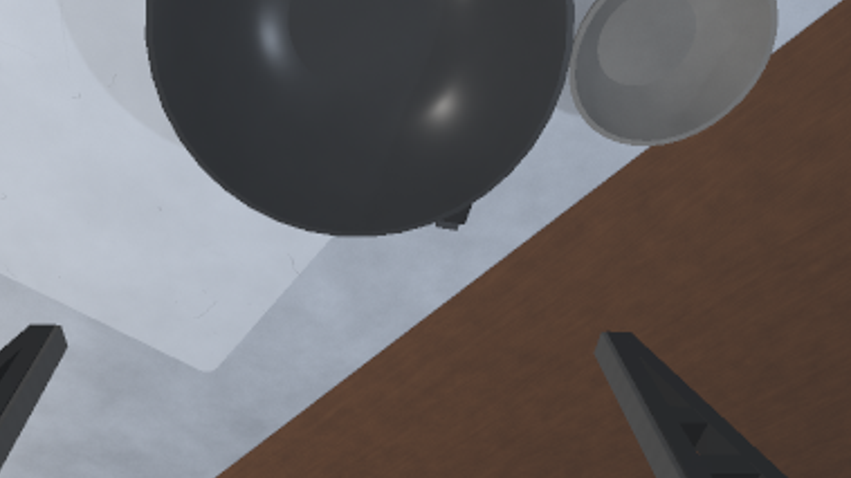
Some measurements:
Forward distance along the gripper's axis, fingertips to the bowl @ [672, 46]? Approx. 224 mm.
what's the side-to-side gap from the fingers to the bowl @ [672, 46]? 176 mm right, more or less.
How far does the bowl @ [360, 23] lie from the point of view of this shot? About 304 mm.
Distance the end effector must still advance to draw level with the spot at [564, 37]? 160 mm or so.
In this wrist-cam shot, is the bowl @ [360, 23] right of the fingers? yep
